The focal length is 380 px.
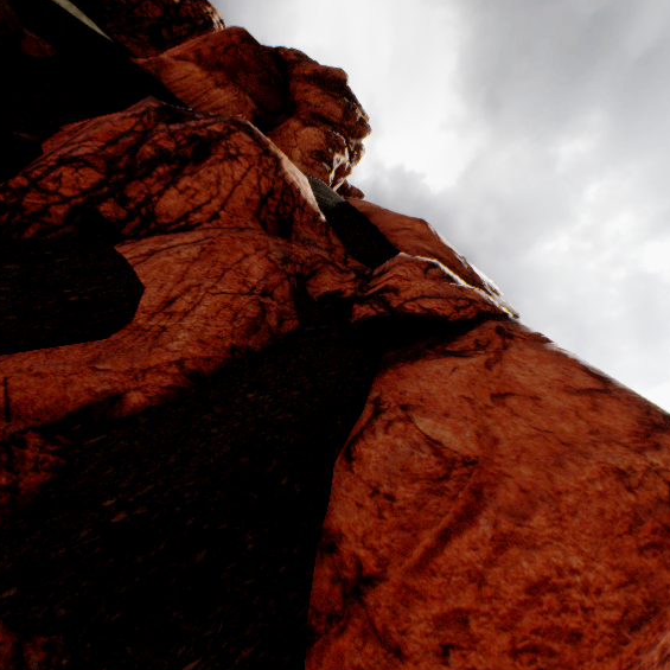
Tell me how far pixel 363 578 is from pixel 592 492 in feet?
7.16

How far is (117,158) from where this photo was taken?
6.64m

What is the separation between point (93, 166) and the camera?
6.42 metres

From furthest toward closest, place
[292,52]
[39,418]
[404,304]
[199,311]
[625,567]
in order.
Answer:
[292,52] > [404,304] > [199,311] > [39,418] > [625,567]

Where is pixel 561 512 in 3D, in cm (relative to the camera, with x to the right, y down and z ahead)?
(198, 155, 325)

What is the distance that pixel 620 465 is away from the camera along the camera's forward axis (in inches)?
137

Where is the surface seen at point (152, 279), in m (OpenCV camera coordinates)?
(-2.63, -0.80, 5.55)

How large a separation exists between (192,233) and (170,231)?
38 cm

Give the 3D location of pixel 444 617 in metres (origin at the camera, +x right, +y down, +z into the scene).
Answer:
(0.88, 2.27, 3.01)

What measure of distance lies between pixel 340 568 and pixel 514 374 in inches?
116

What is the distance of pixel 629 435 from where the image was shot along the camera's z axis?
12.3 ft

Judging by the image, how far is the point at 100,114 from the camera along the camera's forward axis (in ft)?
36.0

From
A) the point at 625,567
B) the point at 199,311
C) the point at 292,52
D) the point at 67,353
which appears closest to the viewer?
the point at 625,567

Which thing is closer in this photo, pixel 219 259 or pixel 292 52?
pixel 219 259

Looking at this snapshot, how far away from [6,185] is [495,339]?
7.54 metres

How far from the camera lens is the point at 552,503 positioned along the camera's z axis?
3286mm

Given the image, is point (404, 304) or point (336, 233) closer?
point (404, 304)

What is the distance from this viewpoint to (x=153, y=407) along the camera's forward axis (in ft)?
13.9

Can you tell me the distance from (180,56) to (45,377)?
77.2 feet

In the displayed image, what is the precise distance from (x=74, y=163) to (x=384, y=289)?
5.48m

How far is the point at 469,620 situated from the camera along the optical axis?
9.72ft

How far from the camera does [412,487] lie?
3.70 metres

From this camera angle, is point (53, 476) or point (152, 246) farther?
point (152, 246)
